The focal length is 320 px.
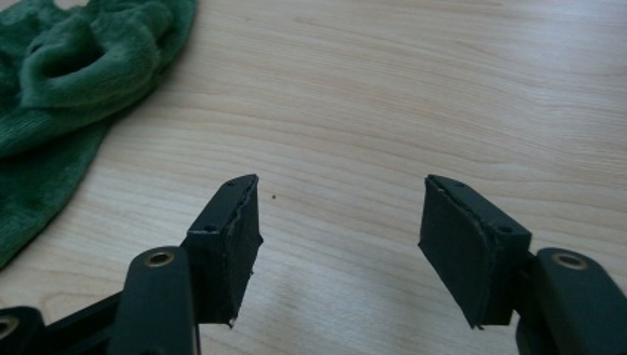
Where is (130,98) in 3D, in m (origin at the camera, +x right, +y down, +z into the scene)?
(-0.103, -0.045, 0.182)

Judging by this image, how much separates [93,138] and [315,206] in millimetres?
128

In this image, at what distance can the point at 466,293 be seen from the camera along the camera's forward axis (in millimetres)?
77

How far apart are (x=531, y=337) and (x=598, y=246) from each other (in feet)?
0.308

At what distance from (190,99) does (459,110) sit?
154mm

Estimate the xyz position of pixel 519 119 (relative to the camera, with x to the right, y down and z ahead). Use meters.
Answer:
(0.108, -0.030, 0.167)

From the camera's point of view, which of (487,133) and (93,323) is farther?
(487,133)

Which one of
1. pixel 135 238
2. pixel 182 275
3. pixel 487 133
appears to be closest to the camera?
pixel 182 275

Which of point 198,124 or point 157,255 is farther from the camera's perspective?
point 198,124

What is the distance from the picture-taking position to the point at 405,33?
0.219 m

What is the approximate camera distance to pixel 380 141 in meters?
0.164

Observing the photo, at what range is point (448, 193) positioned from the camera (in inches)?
3.42

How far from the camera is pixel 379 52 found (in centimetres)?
20.8

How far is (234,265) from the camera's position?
7.3 cm

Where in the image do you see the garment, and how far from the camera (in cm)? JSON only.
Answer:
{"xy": [76, 82], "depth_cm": 15.5}

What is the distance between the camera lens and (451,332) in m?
0.112

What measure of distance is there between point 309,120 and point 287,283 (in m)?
0.089

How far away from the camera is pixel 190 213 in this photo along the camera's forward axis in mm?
147
